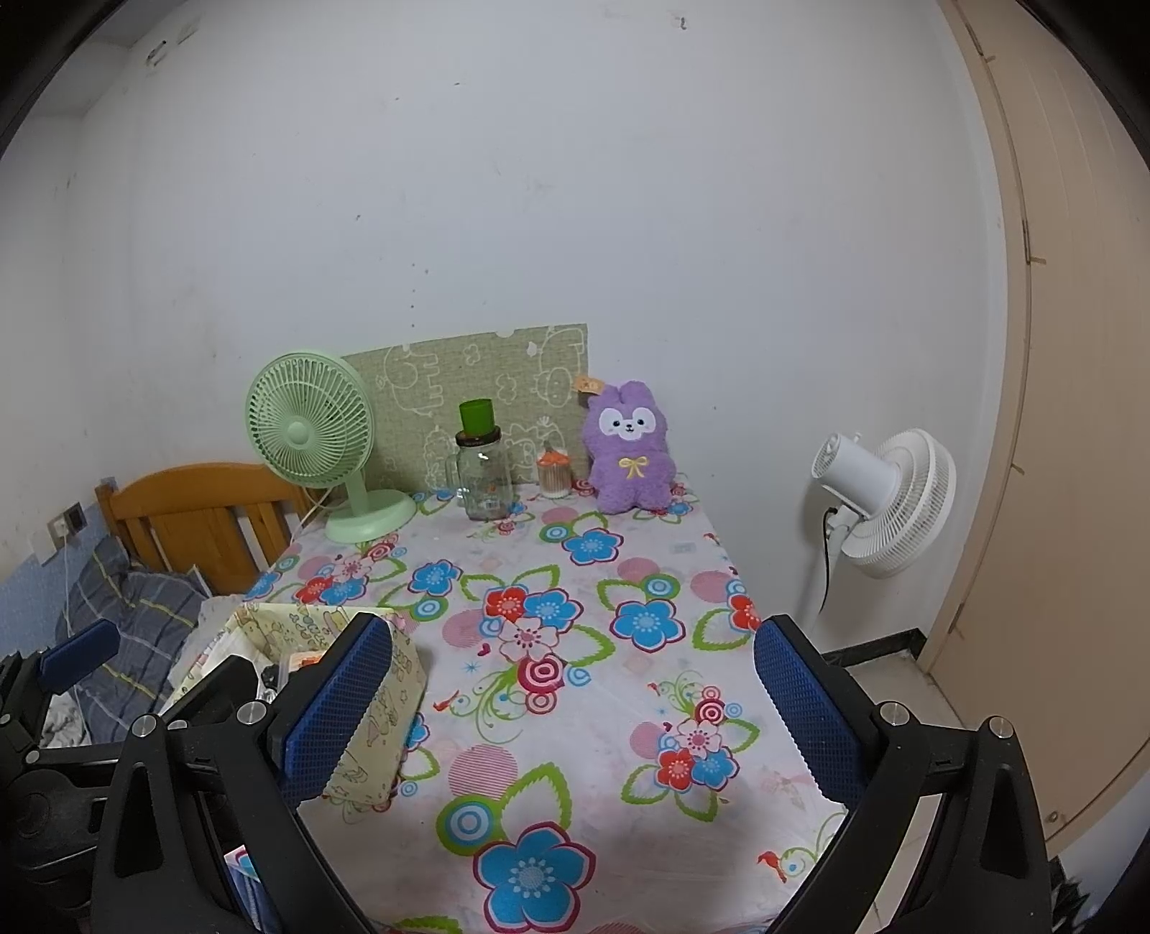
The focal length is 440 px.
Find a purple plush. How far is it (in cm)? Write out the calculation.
Location: (624, 429)
Edge pixels: (590, 455), (665, 442)
Apparent size = sqrt((665 - 590)**2 + (455 - 442)**2) = 76 px
Real size ~ 12.2 cm
Distance = focal length * real size / apparent size = 440 * 12.2 / 76 = 70.6 cm
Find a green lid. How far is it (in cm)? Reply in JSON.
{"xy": [476, 413], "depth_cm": 64.1}
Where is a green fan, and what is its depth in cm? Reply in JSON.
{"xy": [309, 410], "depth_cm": 52.7}
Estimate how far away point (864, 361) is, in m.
0.728
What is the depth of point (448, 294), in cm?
68.2
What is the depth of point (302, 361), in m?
0.508
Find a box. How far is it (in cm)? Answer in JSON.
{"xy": [281, 630], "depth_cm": 36.7}
